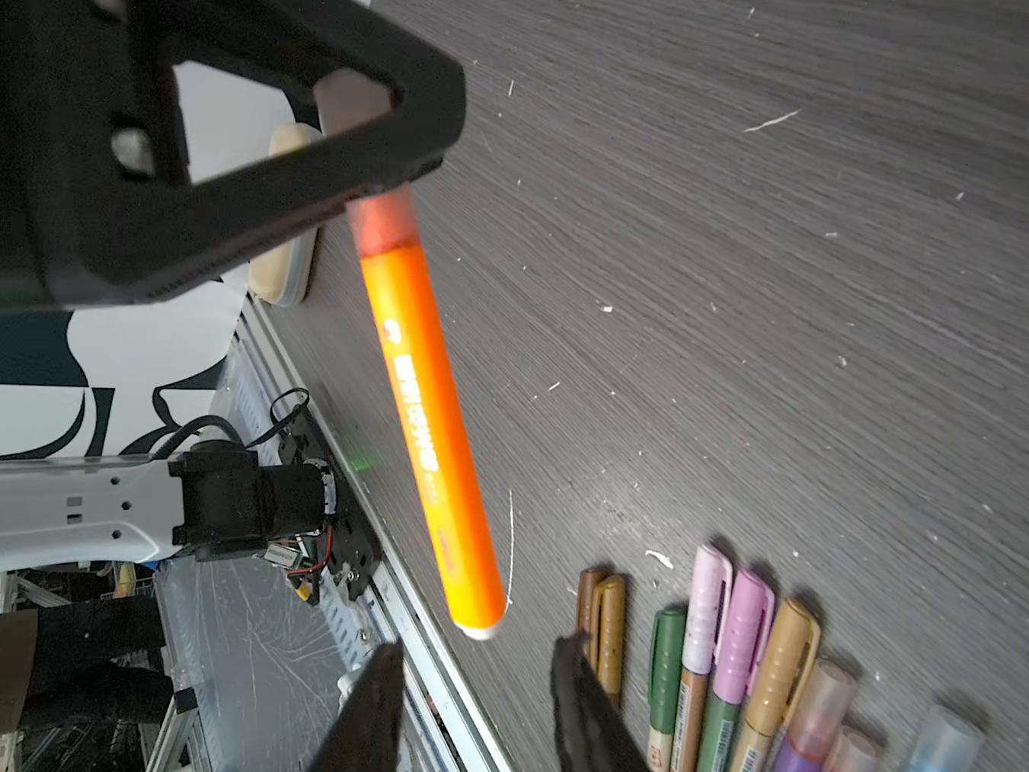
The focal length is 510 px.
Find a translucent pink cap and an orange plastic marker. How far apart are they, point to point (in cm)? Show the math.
Translucent pink cap: at (712, 565), depth ≈ 24.7 cm
Orange plastic marker: at (352, 98), depth ≈ 10.6 cm
Difference in the image plane ≈ 19.6 cm
Depth difference = 24.7 − 10.6 = 14.1 cm
Total distance = √(difference in the image plane² + depth difference²) = √(19.6² + 14.1²) = 24.1 cm
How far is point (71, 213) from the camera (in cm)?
7.7
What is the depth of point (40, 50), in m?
0.075
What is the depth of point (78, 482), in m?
0.339
